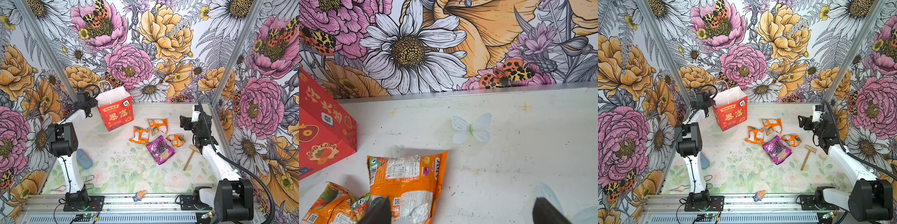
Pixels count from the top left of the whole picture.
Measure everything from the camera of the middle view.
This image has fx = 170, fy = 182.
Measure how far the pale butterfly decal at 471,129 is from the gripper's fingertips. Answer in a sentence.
From the end effector fingertips to the pale butterfly decal at 471,129 it is 12.7 in.
